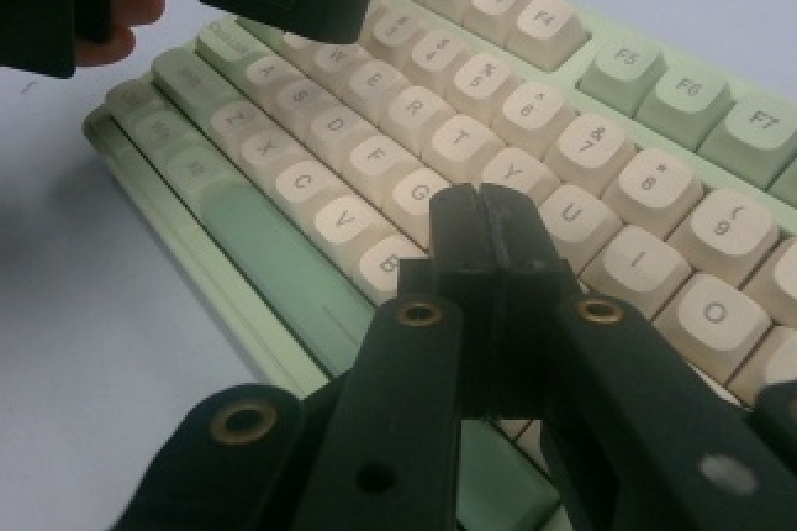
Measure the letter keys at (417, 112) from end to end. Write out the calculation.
True size ≈ 1.7 cm
Opposite edges: (396, 138), (433, 95)
Size in the image = sqrt((433 - 396)^2 + (138 - 95)^2) = 57 px
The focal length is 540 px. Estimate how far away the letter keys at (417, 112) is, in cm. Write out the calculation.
Distance = focal length * true size / size in the image = 540 * 1.7 / 57 = 16.1 cm
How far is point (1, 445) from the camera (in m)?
0.150
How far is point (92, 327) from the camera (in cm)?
16.7
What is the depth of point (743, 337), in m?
0.107
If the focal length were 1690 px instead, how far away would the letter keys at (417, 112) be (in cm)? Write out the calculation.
Distance = focal length * true size / size in the image = 1690 * 1.7 / 57 = 50.4 cm
